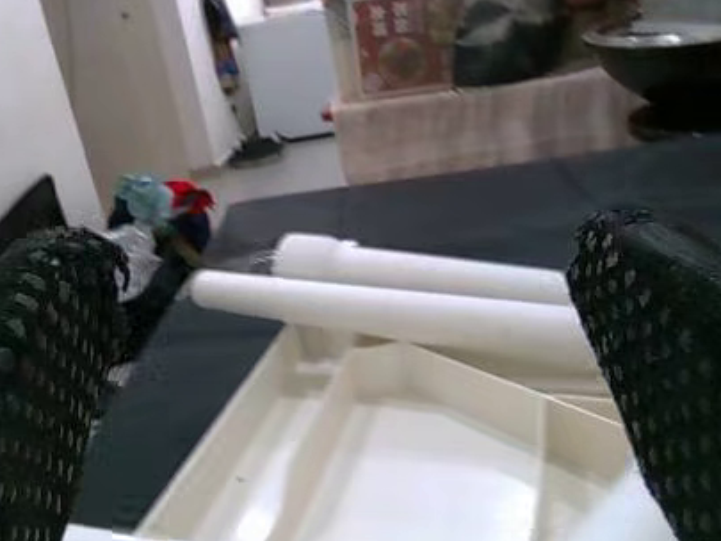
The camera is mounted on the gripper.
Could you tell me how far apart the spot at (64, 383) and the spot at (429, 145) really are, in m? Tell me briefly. Looks like 1.197 m.
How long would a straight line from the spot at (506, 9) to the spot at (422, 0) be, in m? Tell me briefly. Estimated: 0.136 m.
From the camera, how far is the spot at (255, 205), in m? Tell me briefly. Roughly 0.792 m from the viewpoint.
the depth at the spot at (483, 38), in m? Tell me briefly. The spot at (483, 38) sits about 1.181 m away.
